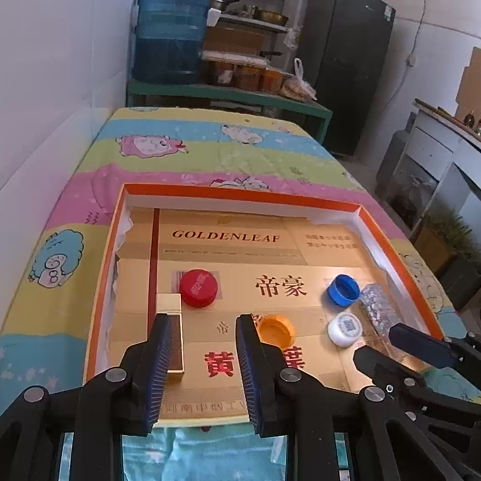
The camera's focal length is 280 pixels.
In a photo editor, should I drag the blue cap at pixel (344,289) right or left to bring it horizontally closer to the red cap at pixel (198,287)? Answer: Left
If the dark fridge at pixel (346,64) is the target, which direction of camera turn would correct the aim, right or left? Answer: Right
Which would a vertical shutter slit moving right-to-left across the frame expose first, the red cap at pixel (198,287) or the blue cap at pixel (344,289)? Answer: The blue cap
